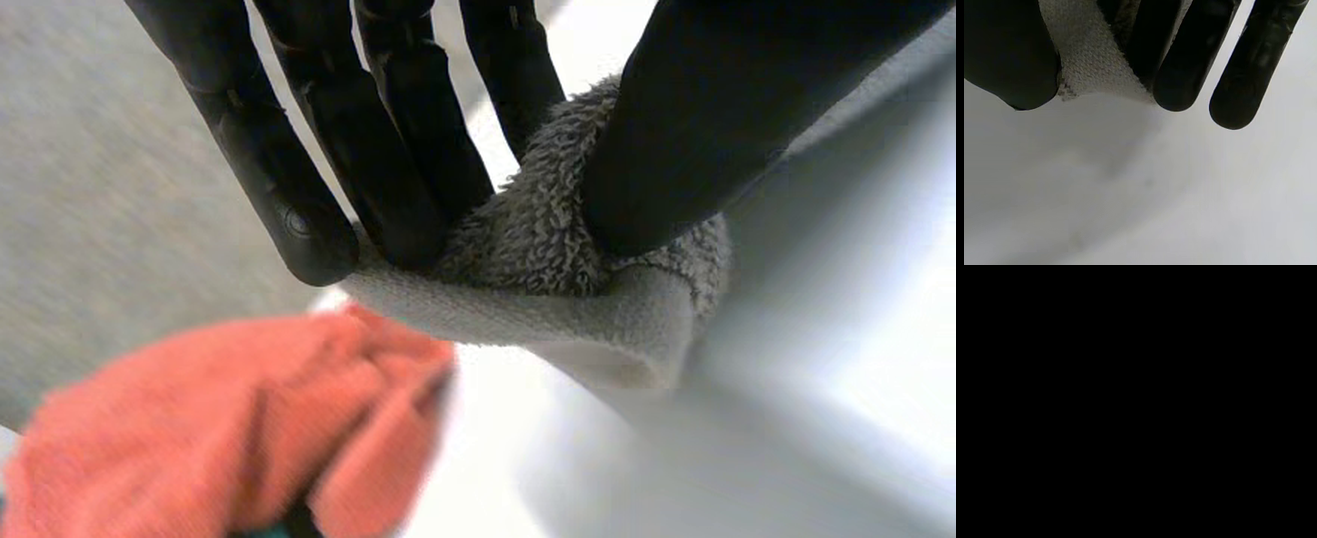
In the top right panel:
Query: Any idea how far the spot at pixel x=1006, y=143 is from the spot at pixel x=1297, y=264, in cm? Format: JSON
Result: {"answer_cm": 23.1}
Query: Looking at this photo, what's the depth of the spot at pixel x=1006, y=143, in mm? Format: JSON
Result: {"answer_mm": 175}
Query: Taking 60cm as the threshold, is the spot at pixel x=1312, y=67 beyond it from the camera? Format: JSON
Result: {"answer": false}
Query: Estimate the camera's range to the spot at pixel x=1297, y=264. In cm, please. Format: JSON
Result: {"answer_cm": 27.7}
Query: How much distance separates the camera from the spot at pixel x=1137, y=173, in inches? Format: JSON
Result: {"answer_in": 8.4}
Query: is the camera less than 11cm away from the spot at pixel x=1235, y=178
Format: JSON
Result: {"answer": false}
